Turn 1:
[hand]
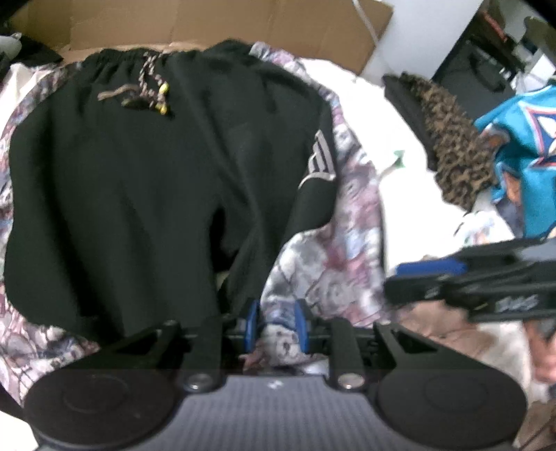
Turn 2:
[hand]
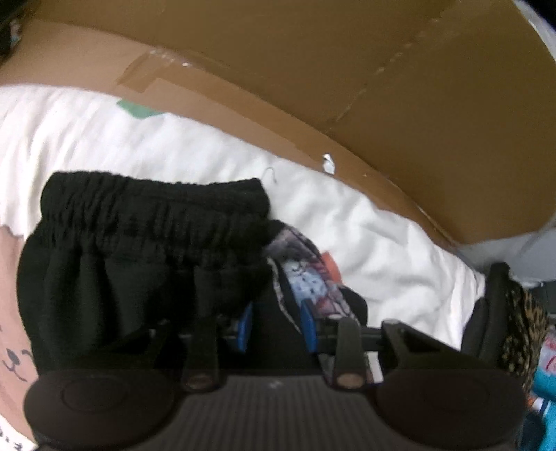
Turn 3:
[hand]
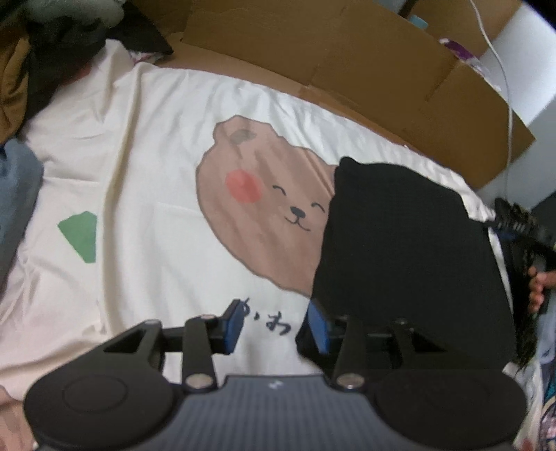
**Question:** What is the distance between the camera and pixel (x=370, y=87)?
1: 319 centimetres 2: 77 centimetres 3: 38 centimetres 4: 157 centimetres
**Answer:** 3

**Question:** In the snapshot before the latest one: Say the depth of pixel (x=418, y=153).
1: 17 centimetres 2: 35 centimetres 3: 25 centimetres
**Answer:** 1

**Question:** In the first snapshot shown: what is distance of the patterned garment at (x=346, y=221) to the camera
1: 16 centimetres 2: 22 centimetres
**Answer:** 2

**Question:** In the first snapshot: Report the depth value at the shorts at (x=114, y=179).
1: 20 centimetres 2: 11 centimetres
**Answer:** 1

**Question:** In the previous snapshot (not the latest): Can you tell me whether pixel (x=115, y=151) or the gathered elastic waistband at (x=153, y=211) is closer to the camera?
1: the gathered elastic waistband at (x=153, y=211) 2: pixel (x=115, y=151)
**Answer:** 1

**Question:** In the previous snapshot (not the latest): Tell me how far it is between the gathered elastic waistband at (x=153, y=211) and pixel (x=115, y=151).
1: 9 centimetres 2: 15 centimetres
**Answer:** 1

